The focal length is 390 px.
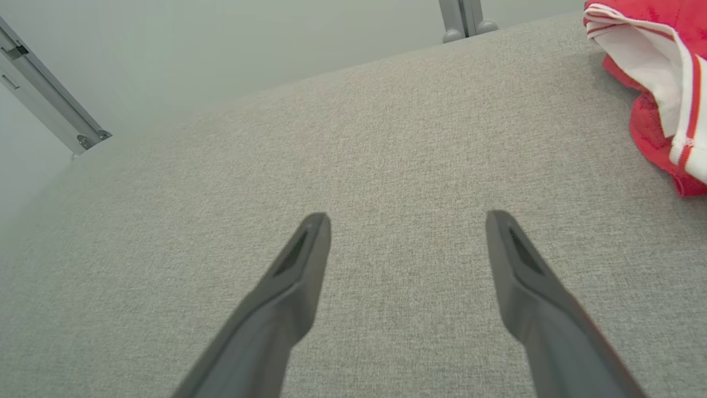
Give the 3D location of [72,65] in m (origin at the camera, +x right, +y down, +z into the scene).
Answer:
(-0.693, -0.331, 1.011)

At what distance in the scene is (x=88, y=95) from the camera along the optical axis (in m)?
1.071

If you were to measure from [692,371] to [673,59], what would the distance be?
160 millimetres

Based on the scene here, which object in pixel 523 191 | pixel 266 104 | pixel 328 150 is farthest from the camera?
pixel 266 104

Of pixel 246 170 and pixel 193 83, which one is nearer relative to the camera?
pixel 246 170

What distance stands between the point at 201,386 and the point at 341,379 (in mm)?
156

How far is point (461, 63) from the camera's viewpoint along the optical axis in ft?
1.239

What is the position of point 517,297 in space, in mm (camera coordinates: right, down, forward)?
(35, 21, 81)

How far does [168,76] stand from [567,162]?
3.225 ft

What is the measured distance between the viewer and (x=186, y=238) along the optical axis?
0.341 meters

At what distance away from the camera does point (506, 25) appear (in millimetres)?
729

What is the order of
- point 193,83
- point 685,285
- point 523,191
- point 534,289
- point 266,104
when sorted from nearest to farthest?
point 534,289 → point 685,285 → point 523,191 → point 266,104 → point 193,83

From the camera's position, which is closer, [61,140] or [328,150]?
[328,150]

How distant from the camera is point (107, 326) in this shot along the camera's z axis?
30.8 cm

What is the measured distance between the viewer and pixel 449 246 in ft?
0.747

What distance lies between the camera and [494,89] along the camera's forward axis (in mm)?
315

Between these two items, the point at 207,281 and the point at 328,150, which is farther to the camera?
the point at 328,150

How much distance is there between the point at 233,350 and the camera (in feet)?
0.234

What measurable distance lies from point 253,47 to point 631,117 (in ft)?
2.674

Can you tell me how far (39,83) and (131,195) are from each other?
82.7cm

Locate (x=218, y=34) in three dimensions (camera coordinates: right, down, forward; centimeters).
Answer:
(-29.4, -36.1, 88.1)

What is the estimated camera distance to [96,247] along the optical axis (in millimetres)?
392

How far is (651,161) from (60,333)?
0.439 meters
